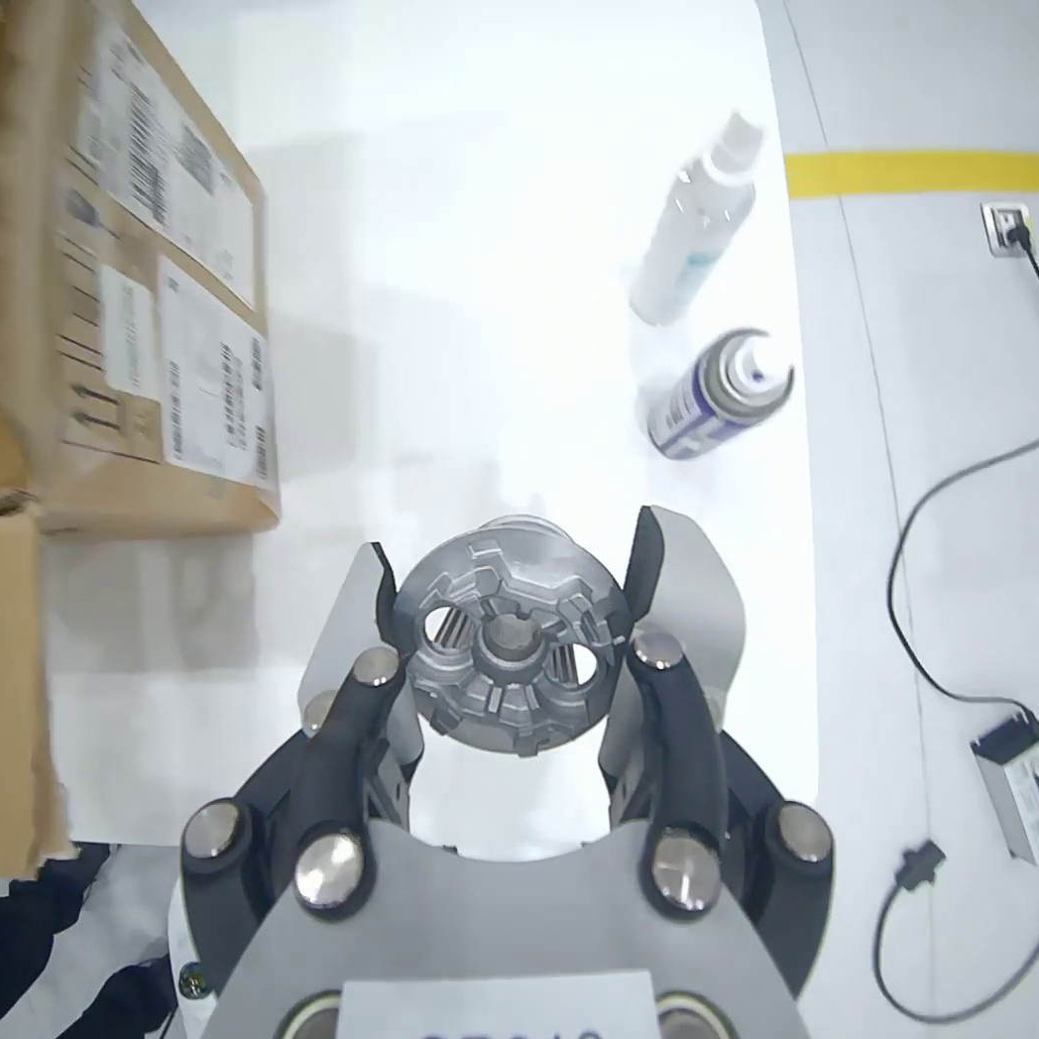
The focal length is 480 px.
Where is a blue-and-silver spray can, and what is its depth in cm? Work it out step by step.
Location: (720, 395)
Opposite edges: (693, 366), (742, 432)
Span in the image = sqrt((742 - 693)^2 + (432 - 366)^2) = 82 px
Actual span ≈ 3.9 cm
Depth = focal length * actual span / span in the image = 480 * 3.9 / 82 = 22.8 cm
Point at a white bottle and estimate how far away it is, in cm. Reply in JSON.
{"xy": [699, 232], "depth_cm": 21.9}
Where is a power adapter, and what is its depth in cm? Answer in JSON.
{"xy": [1023, 782], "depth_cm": 77.0}
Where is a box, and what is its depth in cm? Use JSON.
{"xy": [159, 290], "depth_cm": 21.5}
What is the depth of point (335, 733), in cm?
7.7
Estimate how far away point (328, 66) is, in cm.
31.9
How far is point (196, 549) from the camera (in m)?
0.314
